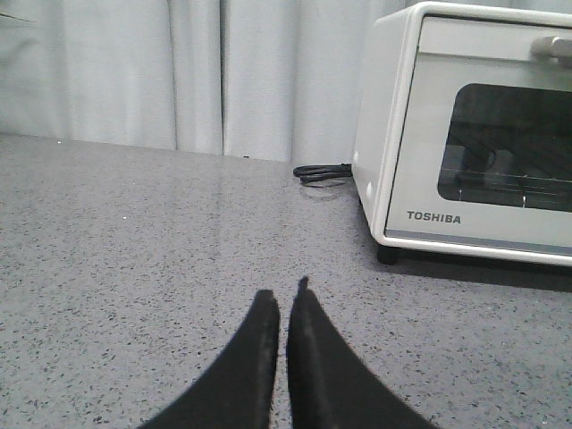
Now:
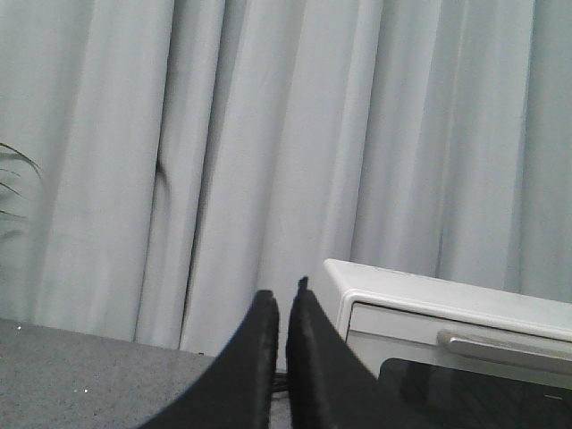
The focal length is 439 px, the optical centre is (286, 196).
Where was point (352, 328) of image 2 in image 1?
[422, 50]
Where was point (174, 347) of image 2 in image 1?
[218, 152]
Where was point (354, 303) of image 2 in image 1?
[424, 17]
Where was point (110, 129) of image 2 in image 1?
out of view
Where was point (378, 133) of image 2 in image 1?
out of view
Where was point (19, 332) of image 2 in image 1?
[62, 148]
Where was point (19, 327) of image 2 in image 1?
[60, 143]
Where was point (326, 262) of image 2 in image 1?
[378, 21]
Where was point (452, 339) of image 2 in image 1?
[555, 38]
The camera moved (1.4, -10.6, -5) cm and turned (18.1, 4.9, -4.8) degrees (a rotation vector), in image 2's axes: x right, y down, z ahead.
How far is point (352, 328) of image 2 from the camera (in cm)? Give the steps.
Match in image 1: (422, 50)
Lens distortion: small
With the camera's turn undone = (422, 50) rotated by (-18.1, -4.9, 4.8) degrees = (382, 205)
Shift in y = 205 - 328 = -123 px
Pixels from centre = 205 - 196 = 9 px
Depth = (focal length * move down - pixels from centre * move ahead) / shift = (439 * (-10.6) - 9 * (-5)) / (-123) = (-4653.4 - (-45)) / (-123) = -4608.4 / (-123) = 37.5 cm
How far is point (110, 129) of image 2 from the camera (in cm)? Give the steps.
Match in image 1: out of view, so can't triangulate
Estimated depth ~ 70.5 cm
